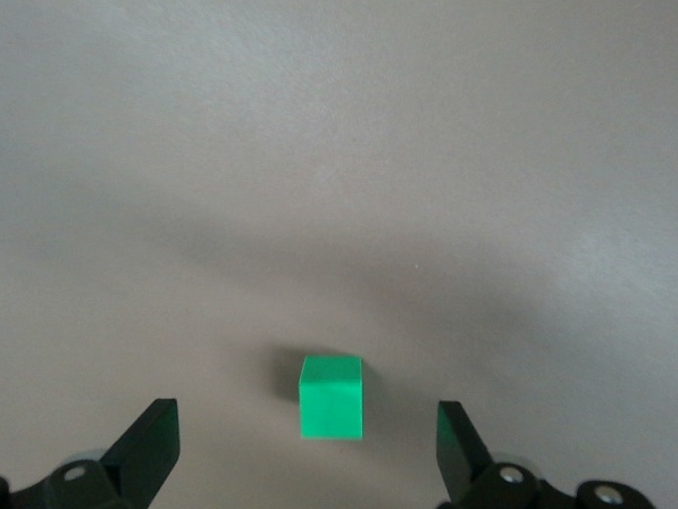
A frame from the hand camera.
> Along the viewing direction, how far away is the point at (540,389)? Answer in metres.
The camera is 0.249 m from the point at (540,389).
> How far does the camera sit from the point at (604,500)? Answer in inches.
3.7 in, roughly.
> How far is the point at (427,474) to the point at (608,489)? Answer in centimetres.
~18.4 cm
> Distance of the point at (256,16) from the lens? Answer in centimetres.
Maybe 22.1 cm.
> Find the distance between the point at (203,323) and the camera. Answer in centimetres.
Its depth is about 25.0 cm.
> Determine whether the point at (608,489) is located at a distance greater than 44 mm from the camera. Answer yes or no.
yes
